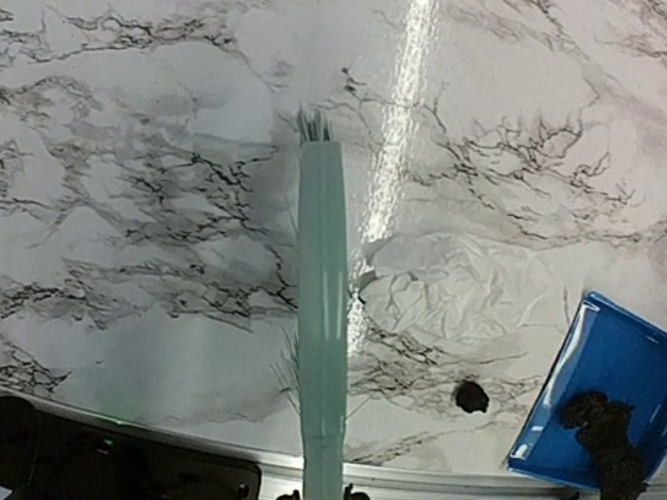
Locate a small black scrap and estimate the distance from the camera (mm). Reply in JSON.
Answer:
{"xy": [470, 399], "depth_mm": 275}

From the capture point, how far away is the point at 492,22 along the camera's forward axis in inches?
9.93

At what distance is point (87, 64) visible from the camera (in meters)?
0.238

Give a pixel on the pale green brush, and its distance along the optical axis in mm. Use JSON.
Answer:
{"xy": [324, 281], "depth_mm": 97}

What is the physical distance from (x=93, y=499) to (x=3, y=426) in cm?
13.5

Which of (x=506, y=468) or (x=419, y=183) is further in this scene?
(x=506, y=468)

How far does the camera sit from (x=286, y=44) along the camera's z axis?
0.807ft

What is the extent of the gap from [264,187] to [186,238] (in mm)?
51

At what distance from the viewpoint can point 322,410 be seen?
3.73 inches

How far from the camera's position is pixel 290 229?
261mm

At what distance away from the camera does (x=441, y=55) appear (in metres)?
0.253

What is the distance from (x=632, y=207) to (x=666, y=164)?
4.3 cm

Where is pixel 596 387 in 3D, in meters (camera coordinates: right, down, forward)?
(0.179, 0.092, 0.291)

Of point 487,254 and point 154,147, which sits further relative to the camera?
point 487,254

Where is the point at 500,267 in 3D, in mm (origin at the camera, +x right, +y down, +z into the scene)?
(97, 10, 273)

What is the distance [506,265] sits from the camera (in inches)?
10.77

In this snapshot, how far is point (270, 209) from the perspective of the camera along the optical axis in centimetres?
25.8

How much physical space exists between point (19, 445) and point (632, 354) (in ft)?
1.416

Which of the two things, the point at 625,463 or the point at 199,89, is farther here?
the point at 625,463
